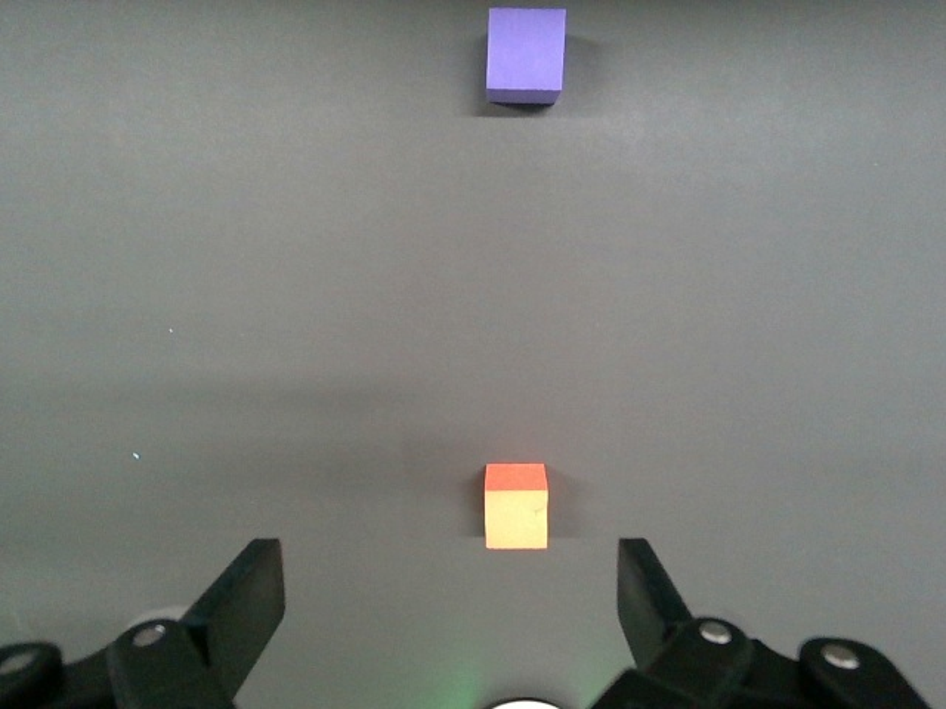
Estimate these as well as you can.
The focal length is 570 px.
The longest measurement of the orange block at column 518, row 486 is around 8.2 cm.
The real-world width of the orange block at column 518, row 486 is close to 5.8 cm.
Looking through the camera, the orange block at column 518, row 486 is about 55.2 cm away.
The z-distance from the camera to the purple block at column 526, row 37 is 44.7 cm.
